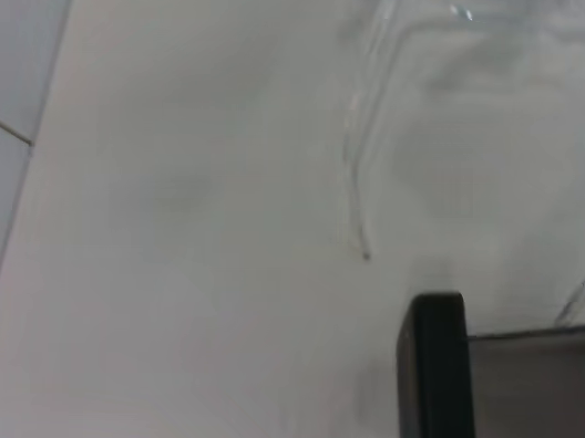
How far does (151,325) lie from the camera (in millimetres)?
380

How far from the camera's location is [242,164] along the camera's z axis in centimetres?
39.4

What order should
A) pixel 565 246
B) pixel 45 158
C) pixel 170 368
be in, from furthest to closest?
pixel 45 158 > pixel 170 368 > pixel 565 246

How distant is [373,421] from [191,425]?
0.322 feet

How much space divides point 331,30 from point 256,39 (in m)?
0.053

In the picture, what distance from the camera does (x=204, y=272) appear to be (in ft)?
1.237

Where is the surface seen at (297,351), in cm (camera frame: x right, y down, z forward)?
(0.2, 6.5, 33.3)

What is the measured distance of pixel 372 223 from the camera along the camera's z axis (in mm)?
341

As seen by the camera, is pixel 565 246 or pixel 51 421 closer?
pixel 565 246

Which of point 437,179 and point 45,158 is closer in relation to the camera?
point 437,179

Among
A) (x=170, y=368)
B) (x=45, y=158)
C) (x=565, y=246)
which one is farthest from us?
(x=45, y=158)

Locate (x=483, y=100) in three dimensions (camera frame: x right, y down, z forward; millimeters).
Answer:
(95, -59, 339)

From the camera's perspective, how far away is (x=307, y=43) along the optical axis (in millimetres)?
405

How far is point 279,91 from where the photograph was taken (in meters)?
0.402

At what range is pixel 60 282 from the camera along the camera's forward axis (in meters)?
0.425

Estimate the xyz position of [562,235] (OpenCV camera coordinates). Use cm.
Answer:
(11.7, 0.7, 29.8)

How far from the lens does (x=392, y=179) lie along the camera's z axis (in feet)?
1.133

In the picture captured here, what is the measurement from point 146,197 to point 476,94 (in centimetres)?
20.5

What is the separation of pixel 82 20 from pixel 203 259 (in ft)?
0.821

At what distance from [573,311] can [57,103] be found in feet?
1.235

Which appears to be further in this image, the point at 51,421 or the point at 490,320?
the point at 51,421

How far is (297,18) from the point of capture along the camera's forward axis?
0.417 metres

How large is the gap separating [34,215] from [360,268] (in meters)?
0.245
